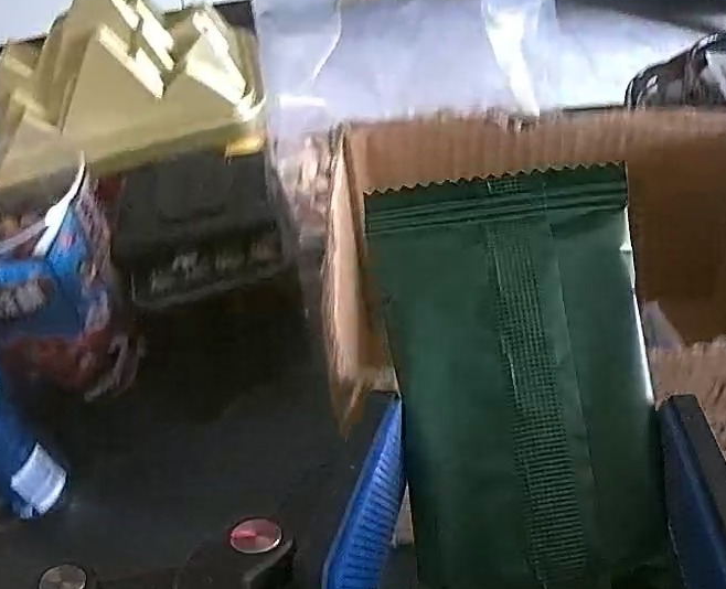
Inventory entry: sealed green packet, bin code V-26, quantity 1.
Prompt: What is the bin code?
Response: The bin code is V-26.

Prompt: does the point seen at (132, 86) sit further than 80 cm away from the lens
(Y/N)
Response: N

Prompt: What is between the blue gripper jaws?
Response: A dark green packet is between the blue gripper jaws.

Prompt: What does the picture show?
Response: A gripper with blue jaws holds a dark green packet in front of a cardboard box, with assorted items on a dark surface to the left.

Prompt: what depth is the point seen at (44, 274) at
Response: 32.4 cm

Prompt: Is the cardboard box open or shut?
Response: Open.

